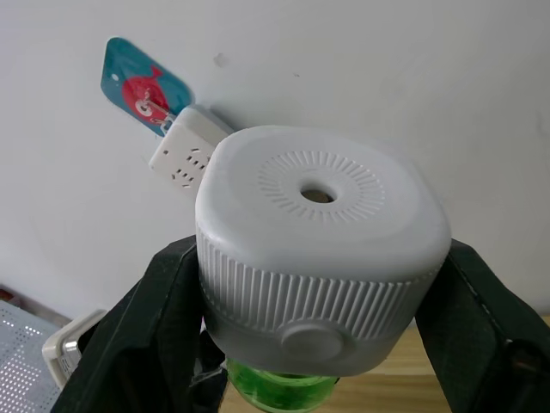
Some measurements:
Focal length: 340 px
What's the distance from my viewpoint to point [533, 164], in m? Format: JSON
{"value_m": 0.256}
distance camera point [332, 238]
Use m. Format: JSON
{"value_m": 0.066}
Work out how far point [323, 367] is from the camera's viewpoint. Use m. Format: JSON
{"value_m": 0.077}
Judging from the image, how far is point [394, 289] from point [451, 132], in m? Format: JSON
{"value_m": 0.235}
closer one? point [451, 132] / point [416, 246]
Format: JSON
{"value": "point [416, 246]"}
